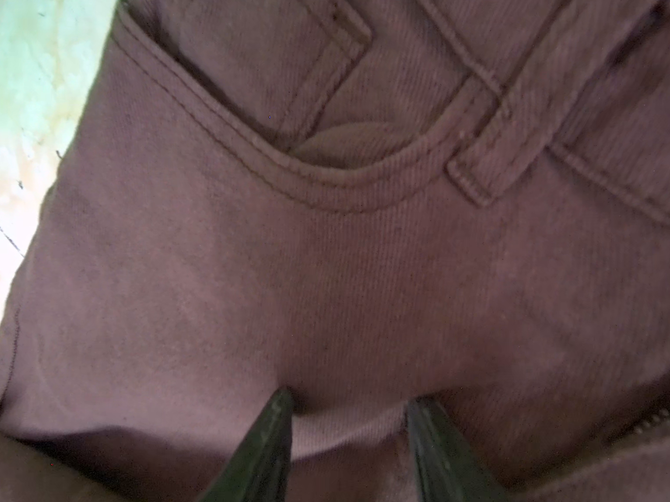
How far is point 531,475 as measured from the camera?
84mm

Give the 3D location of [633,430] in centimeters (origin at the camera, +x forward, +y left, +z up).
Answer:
(7.6, -8.0, -4.5)

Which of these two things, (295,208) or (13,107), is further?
(13,107)

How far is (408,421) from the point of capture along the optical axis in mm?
90

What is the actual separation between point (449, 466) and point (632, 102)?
8.7cm

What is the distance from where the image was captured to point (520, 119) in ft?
0.240

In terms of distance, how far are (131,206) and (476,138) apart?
12.6 cm

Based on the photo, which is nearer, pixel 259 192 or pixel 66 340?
pixel 259 192

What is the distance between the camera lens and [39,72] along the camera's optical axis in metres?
0.140

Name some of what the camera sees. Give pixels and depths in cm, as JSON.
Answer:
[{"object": "trousers", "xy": [333, 259], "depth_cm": 9.7}]

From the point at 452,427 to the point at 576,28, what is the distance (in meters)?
0.095

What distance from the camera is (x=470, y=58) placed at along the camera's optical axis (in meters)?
0.076

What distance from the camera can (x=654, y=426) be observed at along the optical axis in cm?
7.3

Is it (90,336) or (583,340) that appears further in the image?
(90,336)

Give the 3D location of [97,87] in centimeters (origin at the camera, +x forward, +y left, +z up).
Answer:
(12.3, 9.7, 6.3)

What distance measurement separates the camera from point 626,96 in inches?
2.57

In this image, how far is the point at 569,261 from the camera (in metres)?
0.076

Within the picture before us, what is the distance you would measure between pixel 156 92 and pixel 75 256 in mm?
79
